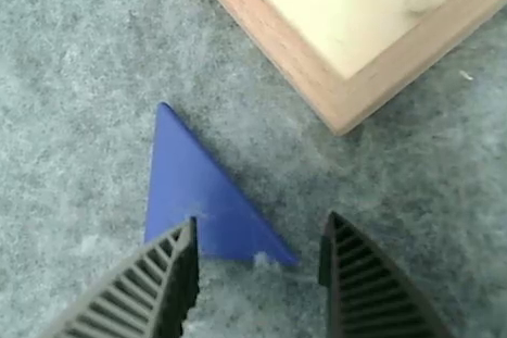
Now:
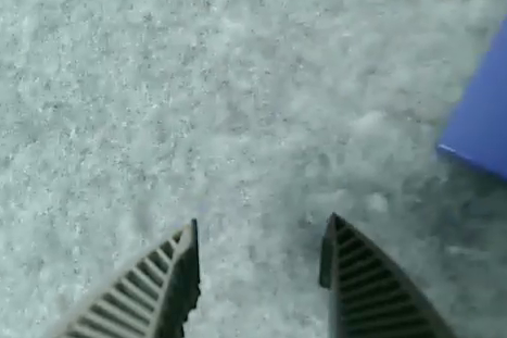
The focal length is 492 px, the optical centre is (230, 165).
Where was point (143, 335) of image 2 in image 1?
on the gripper
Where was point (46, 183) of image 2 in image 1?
out of view
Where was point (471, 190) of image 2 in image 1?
hidden
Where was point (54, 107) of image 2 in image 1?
out of view
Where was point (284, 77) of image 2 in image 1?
[23, 226]
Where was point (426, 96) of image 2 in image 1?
[133, 204]
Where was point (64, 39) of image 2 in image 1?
out of view
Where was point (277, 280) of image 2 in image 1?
out of view
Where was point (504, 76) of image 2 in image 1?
[168, 176]
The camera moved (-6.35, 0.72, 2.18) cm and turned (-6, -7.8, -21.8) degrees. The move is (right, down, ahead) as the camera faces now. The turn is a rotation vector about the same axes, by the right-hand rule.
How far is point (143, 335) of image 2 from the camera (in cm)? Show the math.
Same point in image 1: it moves with the camera, so can't triangulate
Depth: about 9.0 cm
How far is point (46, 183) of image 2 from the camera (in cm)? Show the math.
Same point in image 1: out of view, so can't triangulate
Depth: about 18.5 cm
